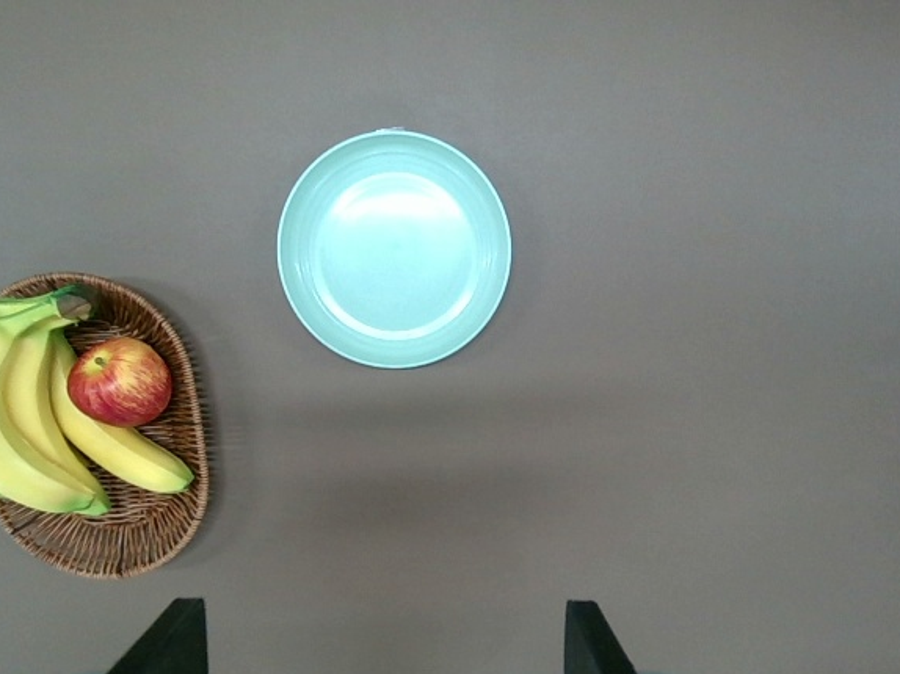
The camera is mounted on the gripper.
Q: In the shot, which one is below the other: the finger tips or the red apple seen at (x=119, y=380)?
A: The finger tips.
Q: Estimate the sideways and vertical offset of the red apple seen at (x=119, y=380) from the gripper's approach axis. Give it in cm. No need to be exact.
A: Left 23 centimetres; up 4 centimetres.
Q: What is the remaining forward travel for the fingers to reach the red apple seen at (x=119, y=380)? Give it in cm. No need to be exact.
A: 32 centimetres.
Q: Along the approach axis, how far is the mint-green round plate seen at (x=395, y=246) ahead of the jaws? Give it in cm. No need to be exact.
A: 38 centimetres.
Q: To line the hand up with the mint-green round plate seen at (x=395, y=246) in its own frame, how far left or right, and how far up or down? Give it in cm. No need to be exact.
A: Left 2 centimetres; up 15 centimetres.
